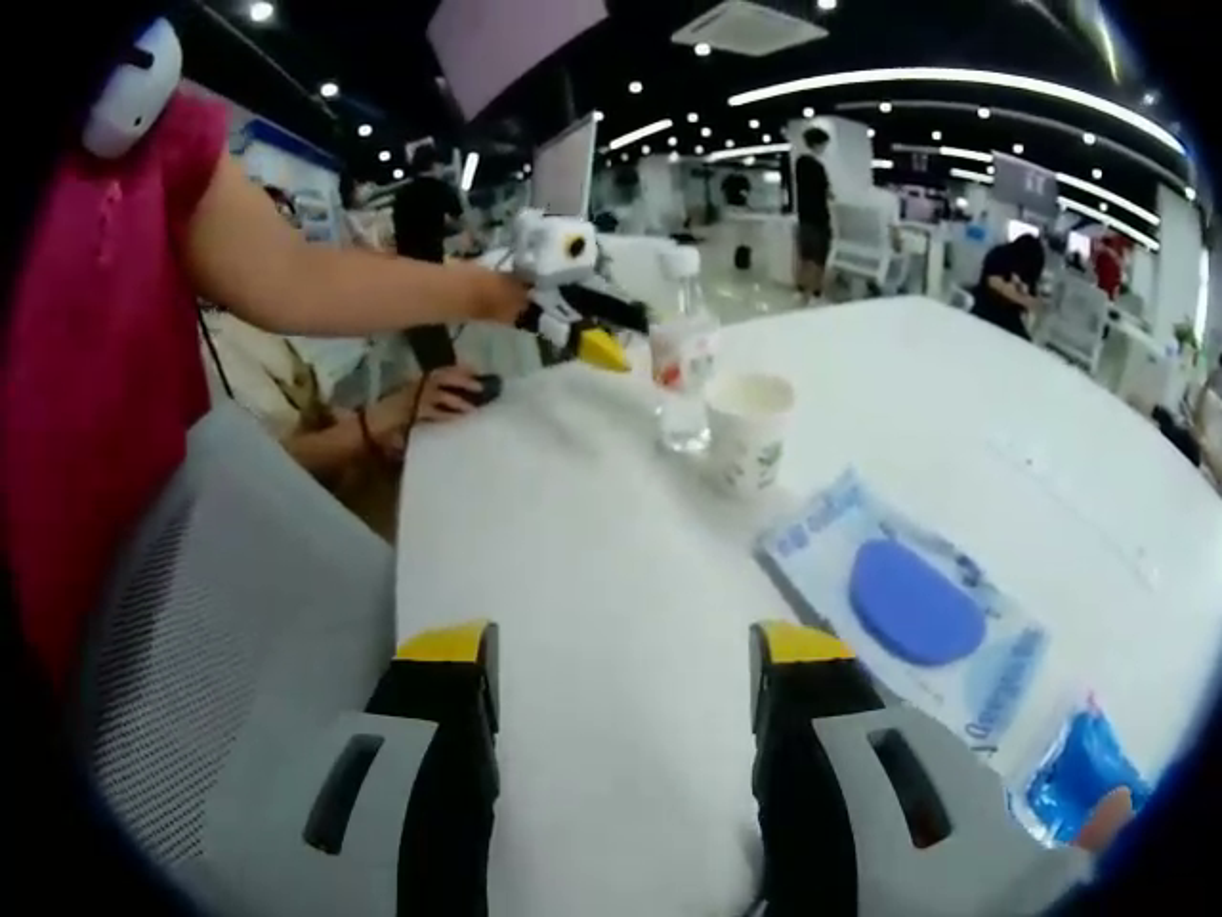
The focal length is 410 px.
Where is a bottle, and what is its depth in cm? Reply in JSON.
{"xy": [680, 339], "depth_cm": 31.1}
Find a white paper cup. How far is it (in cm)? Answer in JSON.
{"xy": [749, 402], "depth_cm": 30.1}
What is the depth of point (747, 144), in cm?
371.8
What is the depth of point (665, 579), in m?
0.254
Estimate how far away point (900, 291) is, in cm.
245.7
